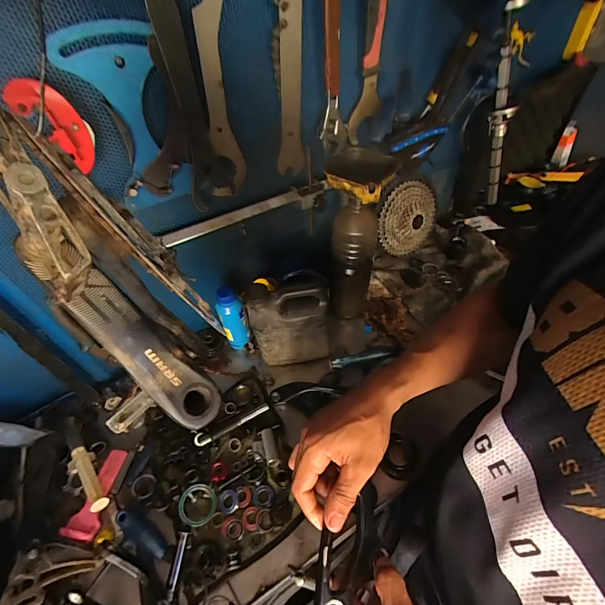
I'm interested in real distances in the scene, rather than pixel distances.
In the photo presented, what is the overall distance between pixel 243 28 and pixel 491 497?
1.846ft

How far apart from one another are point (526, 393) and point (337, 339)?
1.427 feet

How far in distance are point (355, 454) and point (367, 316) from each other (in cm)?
40.5

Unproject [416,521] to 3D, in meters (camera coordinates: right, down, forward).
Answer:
(0.135, 0.259, 0.397)

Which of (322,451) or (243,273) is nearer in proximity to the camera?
(322,451)

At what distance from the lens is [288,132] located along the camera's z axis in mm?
515

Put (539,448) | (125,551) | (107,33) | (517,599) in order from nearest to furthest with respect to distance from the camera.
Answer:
(539,448) → (517,599) → (107,33) → (125,551)

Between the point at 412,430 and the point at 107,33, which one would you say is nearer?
the point at 107,33

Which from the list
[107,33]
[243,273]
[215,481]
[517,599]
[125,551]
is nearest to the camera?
[517,599]

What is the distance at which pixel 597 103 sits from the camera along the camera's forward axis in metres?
0.773

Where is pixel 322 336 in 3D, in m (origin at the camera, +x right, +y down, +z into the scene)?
(0.034, 0.057, 0.567)

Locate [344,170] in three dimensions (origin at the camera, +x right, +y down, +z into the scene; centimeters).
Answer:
(6.6, -21.2, 52.9)

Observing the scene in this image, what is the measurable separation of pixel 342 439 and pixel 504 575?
0.156 meters

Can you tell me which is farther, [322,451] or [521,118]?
[521,118]

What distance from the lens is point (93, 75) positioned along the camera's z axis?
348 mm

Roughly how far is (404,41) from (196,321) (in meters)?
0.601

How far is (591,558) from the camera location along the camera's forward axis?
0.205 meters

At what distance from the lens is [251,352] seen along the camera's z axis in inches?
25.99

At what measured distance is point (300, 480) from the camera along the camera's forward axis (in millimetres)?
322

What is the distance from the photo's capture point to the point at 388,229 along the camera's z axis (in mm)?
730

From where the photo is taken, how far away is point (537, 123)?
2.579ft

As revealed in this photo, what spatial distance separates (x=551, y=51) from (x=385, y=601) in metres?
0.985

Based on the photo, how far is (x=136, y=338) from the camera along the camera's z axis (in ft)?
0.903
